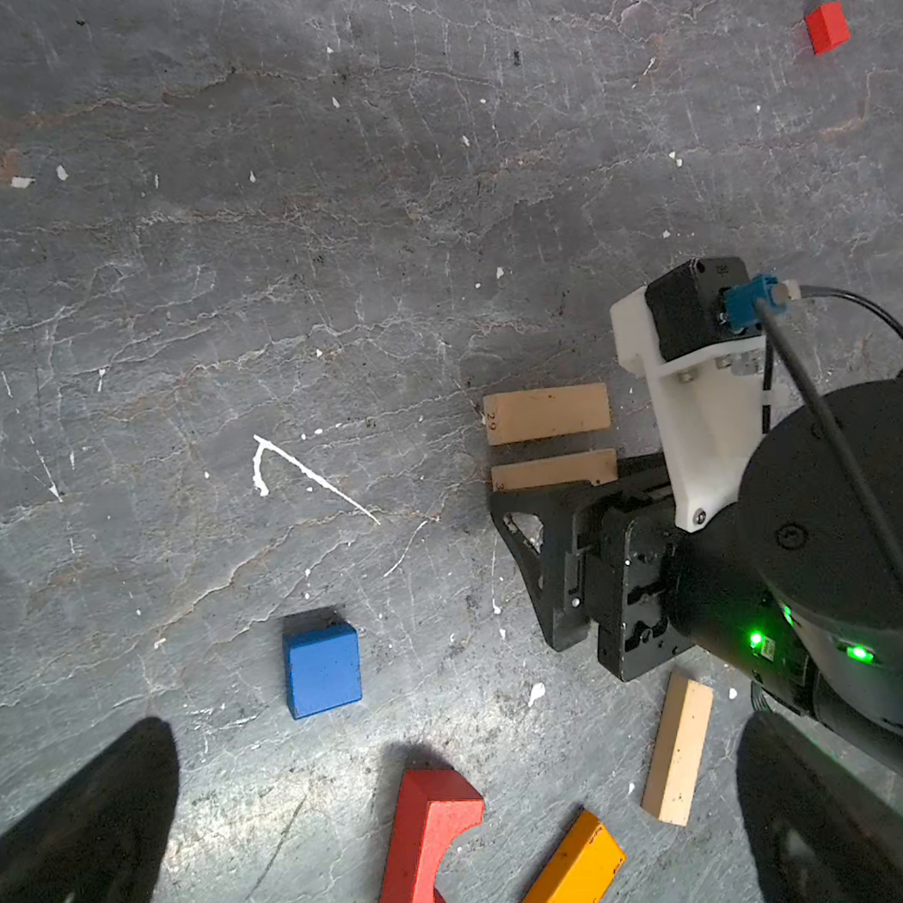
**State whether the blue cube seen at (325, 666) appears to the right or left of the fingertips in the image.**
left

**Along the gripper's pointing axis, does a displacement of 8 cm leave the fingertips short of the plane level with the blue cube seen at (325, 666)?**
yep

